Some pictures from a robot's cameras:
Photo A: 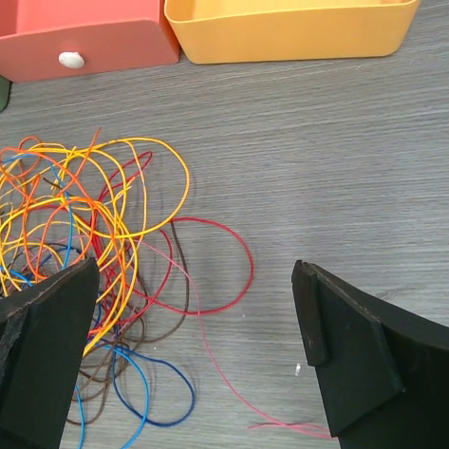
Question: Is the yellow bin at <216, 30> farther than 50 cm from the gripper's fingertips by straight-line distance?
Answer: no

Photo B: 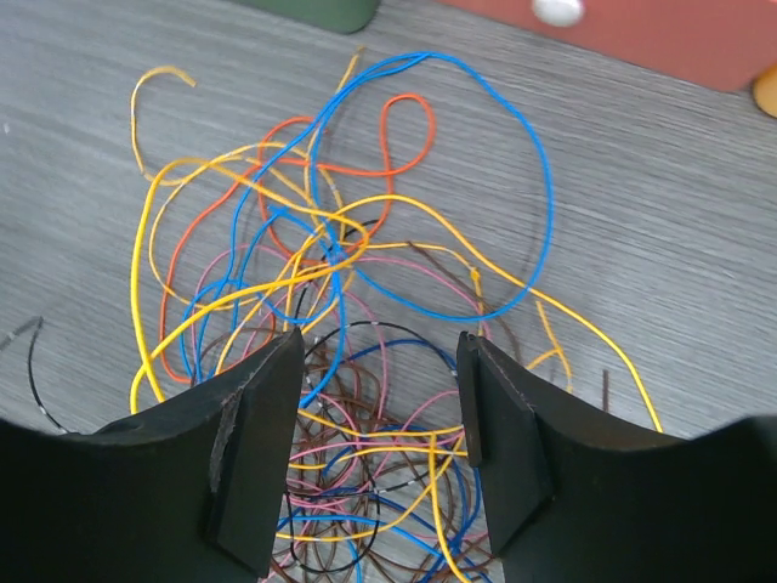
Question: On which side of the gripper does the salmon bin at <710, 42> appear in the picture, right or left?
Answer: right

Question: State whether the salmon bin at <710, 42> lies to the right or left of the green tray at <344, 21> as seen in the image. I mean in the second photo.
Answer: right

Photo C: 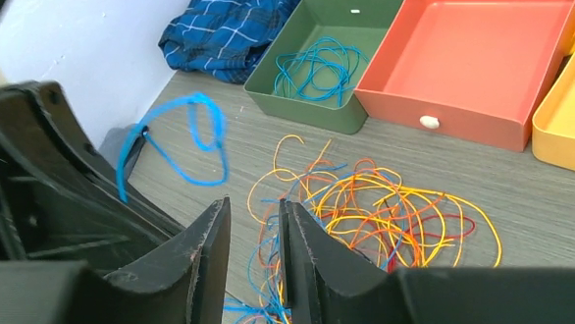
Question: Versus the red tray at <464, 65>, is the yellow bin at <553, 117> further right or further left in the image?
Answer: right

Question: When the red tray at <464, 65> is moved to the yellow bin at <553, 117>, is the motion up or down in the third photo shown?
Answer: down

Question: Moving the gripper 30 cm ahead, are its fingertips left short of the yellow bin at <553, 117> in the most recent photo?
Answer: no

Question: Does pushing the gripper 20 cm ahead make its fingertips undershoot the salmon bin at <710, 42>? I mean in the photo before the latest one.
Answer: no

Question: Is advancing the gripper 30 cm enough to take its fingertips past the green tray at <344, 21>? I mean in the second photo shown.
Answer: yes

